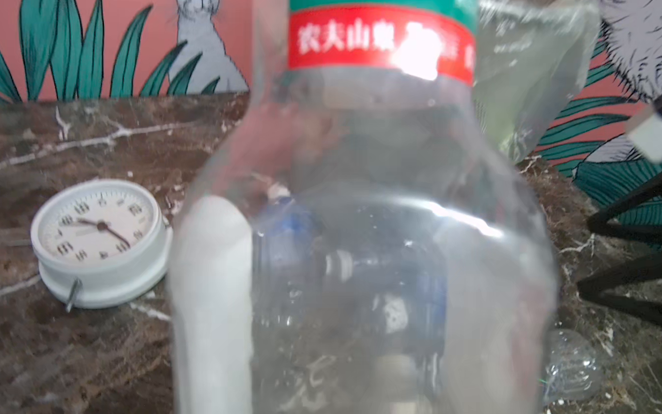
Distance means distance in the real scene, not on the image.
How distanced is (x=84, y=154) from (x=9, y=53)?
0.595 feet

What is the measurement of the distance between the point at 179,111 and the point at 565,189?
2.336 ft

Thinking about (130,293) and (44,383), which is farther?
(130,293)

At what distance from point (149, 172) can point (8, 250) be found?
15.7 centimetres

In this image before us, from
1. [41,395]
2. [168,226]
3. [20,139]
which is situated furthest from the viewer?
[20,139]

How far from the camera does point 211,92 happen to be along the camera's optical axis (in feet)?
2.091

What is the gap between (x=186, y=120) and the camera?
0.532m

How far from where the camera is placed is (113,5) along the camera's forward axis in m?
0.492

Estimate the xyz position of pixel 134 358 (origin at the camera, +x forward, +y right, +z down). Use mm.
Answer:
(296, -172, 124)

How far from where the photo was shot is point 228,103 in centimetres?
58.6

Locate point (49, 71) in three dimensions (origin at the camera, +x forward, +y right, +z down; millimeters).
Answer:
(506, -410, -185)

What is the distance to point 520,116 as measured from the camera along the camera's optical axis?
12.37 inches

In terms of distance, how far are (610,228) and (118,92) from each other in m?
0.698

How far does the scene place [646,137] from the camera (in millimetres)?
217

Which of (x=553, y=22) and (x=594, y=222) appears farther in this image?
(x=594, y=222)

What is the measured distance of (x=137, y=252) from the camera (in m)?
0.309

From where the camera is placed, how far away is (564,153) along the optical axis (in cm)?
72.5

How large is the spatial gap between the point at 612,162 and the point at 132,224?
2.730ft

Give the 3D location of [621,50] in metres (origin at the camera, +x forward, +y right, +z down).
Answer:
(0.606, 0.548, -0.274)

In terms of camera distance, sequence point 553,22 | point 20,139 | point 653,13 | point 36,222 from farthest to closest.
point 653,13 → point 20,139 → point 36,222 → point 553,22

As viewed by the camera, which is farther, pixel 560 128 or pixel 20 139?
pixel 560 128

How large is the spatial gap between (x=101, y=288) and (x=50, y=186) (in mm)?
176

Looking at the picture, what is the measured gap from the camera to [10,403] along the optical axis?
26.0 cm
